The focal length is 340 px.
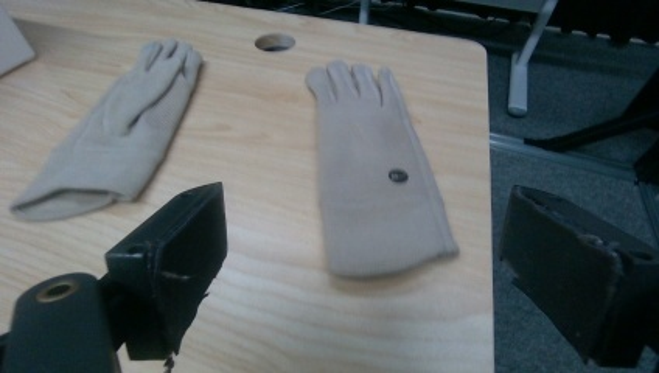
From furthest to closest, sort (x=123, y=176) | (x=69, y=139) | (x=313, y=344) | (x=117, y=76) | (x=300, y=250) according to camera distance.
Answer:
1. (x=117, y=76)
2. (x=69, y=139)
3. (x=123, y=176)
4. (x=300, y=250)
5. (x=313, y=344)

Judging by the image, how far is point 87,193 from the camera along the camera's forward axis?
246 mm

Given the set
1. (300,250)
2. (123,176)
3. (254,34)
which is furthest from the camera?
(254,34)

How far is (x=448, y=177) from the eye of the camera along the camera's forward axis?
267 millimetres

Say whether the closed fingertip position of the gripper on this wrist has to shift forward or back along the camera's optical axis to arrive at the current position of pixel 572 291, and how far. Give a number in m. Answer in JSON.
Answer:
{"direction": "back", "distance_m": 0.045}

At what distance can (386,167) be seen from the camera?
256mm

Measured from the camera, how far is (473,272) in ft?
0.70

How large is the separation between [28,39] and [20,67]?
70 mm

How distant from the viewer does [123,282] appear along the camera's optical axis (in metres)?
0.06

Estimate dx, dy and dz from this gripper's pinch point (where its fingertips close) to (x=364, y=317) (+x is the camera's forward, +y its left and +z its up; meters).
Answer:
(0.080, -0.011, -0.069)

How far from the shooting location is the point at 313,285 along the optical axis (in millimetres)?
206

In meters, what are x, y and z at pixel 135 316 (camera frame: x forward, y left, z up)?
(0.065, 0.037, -0.025)

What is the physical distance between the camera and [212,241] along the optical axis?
3.33 inches

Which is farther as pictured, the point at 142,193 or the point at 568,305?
the point at 142,193

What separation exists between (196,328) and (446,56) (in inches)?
14.95

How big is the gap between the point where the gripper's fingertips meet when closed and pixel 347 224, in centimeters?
11.2

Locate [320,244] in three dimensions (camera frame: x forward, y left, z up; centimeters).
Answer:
(22.5, 0.5, -3.9)

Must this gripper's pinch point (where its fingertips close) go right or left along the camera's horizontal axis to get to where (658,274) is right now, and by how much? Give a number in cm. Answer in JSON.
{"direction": "right", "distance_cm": 4.6}

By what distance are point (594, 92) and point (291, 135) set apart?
5.503 feet

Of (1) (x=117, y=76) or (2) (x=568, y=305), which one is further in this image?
(1) (x=117, y=76)

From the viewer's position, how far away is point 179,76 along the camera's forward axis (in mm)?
333

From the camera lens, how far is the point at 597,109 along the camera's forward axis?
1.36 m

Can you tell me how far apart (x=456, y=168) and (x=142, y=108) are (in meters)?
0.28

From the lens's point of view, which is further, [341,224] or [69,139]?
[69,139]

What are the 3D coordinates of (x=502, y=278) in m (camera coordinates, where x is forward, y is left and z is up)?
(0.857, -0.443, -0.237)

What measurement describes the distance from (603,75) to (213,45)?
72.32 inches

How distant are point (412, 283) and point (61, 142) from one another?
30.6 centimetres
